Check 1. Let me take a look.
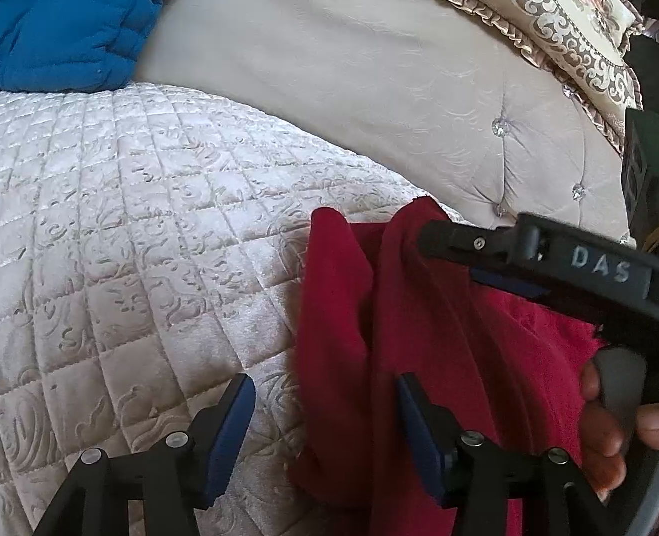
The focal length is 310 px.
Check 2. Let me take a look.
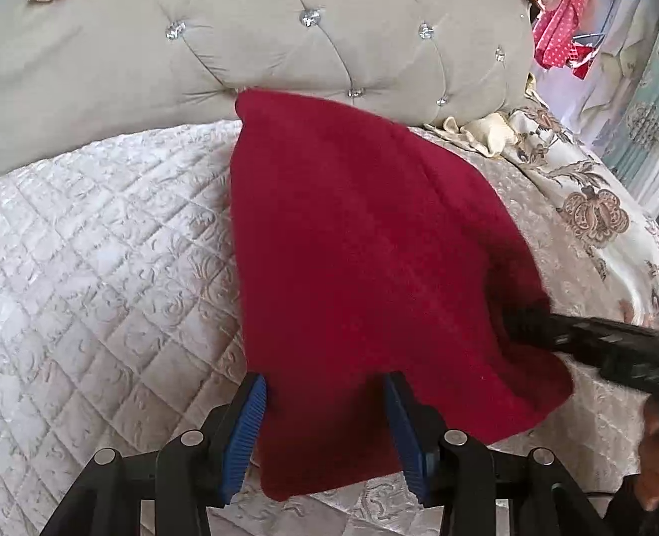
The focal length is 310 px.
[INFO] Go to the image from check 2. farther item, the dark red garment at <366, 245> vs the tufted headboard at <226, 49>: tufted headboard
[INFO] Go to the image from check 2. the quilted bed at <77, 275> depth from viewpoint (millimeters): 171
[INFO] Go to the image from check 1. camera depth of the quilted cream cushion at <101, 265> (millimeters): 127
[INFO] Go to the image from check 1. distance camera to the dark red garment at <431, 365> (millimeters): 126
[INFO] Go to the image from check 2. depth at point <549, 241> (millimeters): 309
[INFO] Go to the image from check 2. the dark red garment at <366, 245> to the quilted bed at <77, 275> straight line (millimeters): 205
